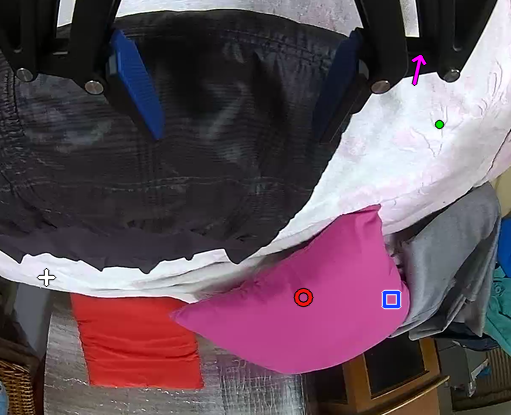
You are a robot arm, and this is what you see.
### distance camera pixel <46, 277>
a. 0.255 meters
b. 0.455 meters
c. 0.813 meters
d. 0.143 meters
b

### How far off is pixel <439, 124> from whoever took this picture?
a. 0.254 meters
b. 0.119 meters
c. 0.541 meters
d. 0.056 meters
a

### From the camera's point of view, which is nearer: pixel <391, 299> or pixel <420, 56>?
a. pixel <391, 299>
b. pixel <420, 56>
b

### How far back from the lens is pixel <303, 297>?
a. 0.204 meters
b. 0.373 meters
b

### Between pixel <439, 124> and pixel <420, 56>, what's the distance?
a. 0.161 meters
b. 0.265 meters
b

